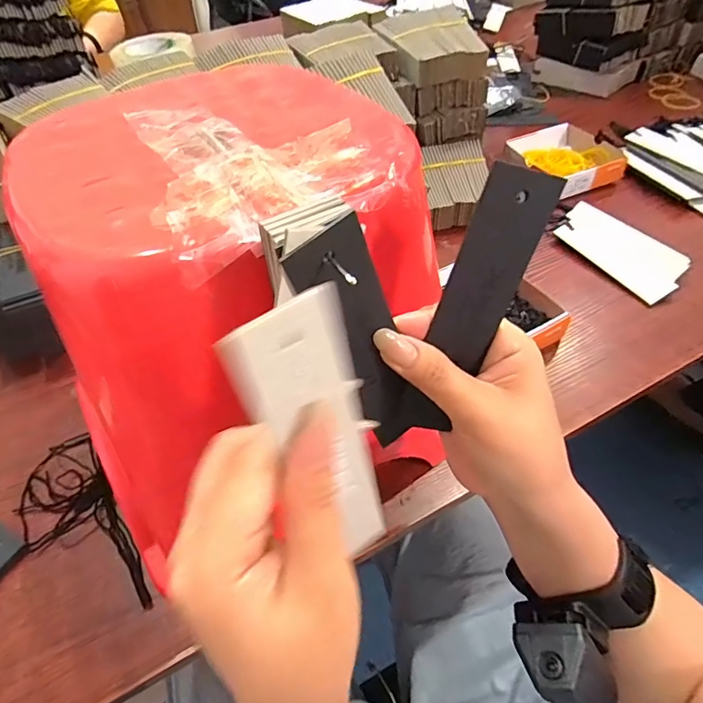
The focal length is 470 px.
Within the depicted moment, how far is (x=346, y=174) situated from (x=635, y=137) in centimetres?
60.6

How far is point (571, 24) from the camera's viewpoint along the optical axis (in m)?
0.76

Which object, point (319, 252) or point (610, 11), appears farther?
point (610, 11)

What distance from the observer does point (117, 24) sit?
4.157ft

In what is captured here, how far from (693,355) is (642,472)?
0.79 meters

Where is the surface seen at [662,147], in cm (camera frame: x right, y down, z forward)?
(39.9, -26.4, 62.4)

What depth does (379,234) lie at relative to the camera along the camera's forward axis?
0.21m

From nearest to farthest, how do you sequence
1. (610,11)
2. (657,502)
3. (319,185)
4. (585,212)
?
(319,185), (585,212), (610,11), (657,502)

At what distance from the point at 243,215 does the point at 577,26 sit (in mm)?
831

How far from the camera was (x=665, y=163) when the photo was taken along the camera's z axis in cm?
59.2

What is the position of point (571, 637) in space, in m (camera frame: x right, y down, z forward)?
(0.102, 0.134, 0.229)

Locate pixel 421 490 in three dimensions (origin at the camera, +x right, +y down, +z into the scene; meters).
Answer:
(0.047, 0.095, 0.328)

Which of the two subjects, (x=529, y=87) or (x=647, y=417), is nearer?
(x=529, y=87)

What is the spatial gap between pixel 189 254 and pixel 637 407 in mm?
1231

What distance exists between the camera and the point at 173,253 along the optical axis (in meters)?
0.17

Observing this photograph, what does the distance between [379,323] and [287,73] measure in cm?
19.6

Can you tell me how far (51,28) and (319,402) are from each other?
68.2cm

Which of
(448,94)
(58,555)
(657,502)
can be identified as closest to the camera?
(58,555)

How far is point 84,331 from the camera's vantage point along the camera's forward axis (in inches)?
7.74

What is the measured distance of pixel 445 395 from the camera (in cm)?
20.3

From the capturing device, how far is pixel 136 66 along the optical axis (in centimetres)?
53.7

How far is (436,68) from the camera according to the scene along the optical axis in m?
0.56

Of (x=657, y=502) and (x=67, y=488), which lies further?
(x=657, y=502)
